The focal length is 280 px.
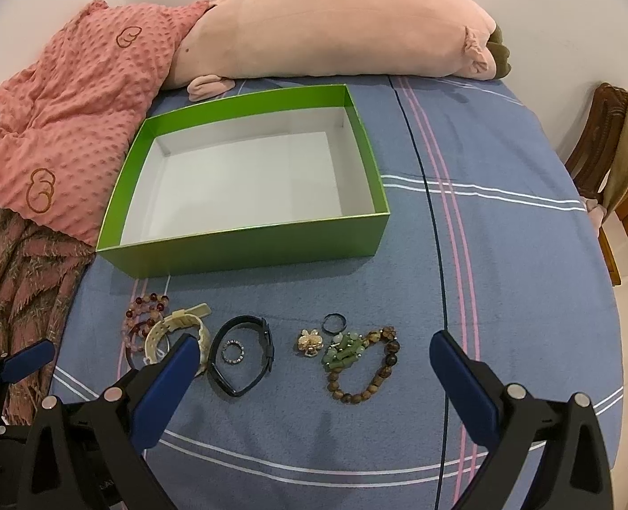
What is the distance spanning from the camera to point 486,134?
1.181ft

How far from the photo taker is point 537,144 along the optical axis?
0.35 m

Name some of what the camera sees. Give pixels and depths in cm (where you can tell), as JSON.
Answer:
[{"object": "bed", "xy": [476, 251], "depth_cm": 27.1}, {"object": "brown bead bracelet", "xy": [366, 378]}]

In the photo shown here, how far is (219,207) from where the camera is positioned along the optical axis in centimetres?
30.5

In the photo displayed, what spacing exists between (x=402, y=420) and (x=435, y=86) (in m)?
0.55

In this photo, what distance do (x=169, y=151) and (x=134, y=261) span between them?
201mm

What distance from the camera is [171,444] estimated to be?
19.2cm

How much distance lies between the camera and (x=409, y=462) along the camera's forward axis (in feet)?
0.60

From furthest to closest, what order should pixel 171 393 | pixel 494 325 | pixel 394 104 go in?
pixel 394 104 > pixel 494 325 > pixel 171 393

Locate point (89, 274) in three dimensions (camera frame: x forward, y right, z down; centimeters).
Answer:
(27.2, -29.6, 2.5)

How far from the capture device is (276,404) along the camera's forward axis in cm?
21.4

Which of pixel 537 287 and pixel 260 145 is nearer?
pixel 537 287

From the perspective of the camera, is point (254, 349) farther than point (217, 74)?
No

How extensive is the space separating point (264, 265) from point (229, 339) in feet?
0.26

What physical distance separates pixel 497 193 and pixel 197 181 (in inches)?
15.78

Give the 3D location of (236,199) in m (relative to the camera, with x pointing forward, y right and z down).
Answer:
(0.309, -0.091, -0.065)

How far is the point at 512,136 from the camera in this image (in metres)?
0.36

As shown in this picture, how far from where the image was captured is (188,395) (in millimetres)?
216
